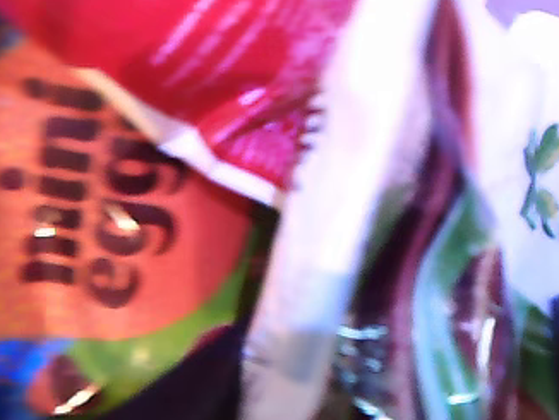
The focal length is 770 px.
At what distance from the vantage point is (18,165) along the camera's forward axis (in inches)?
5.74

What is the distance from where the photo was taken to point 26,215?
0.15m

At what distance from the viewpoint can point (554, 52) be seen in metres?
0.18

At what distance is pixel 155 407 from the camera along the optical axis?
0.328ft

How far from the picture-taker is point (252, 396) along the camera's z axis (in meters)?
0.11

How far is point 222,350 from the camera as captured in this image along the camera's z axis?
0.12m

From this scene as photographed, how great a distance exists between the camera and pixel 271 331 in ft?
0.37

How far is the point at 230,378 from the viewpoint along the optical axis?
10.8cm
